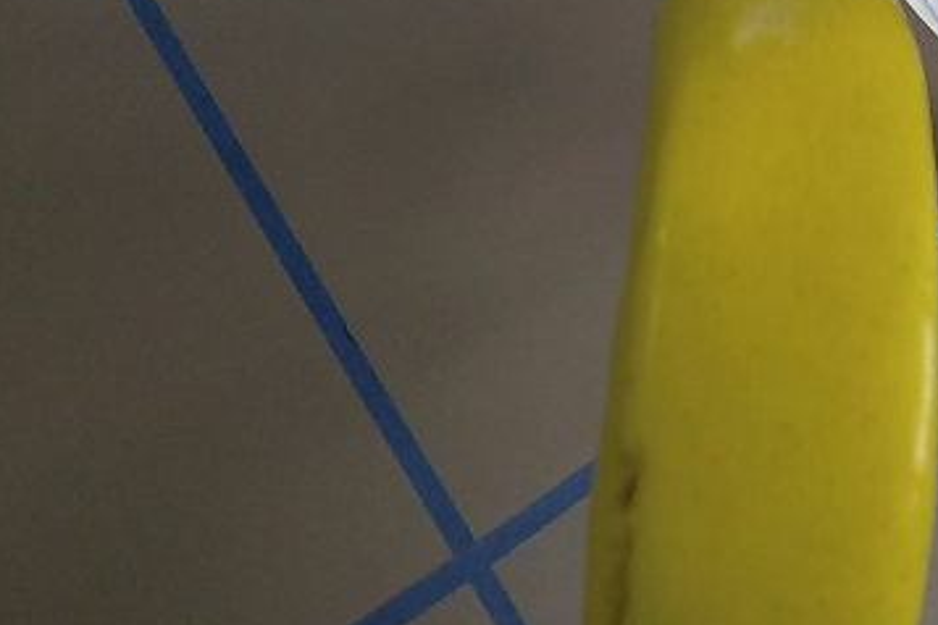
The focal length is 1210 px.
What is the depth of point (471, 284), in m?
0.49
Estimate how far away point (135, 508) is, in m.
0.40
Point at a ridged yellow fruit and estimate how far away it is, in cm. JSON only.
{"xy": [760, 539], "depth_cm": 11.1}
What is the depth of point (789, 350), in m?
0.12
